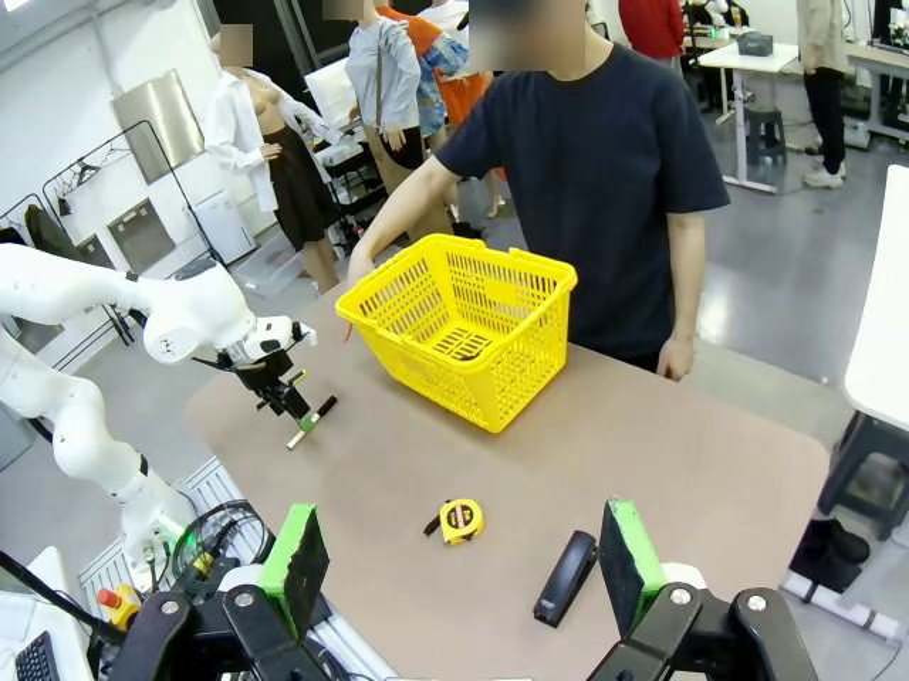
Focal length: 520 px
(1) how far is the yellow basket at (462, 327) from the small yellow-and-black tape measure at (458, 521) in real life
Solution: 17.6 in
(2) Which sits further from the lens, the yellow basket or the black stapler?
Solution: The yellow basket
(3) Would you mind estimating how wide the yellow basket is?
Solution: 14.6 in
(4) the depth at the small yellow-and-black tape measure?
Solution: 26.9 in
